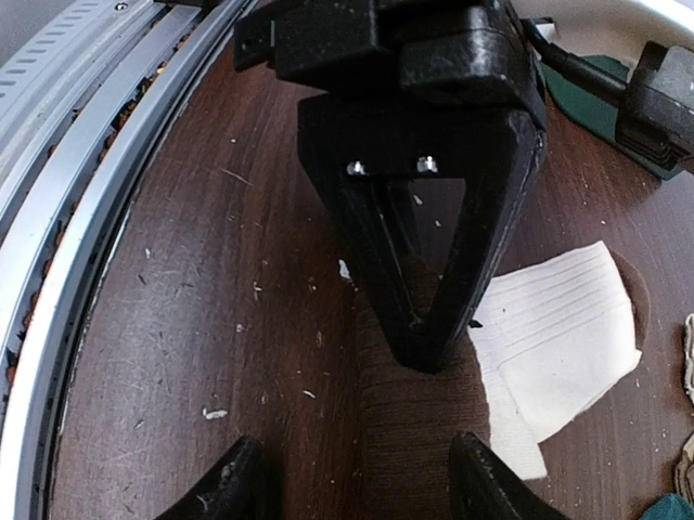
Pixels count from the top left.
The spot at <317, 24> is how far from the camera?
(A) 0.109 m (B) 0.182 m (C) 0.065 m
(C) 0.065 m
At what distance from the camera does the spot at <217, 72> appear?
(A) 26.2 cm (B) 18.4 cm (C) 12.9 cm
(B) 18.4 cm
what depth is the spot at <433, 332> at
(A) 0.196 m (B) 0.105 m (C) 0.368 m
(B) 0.105 m
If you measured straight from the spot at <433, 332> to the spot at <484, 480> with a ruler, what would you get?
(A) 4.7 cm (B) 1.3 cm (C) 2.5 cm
(A) 4.7 cm
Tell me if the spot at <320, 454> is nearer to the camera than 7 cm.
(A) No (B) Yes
(A) No
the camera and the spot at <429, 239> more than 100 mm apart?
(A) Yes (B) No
(A) Yes
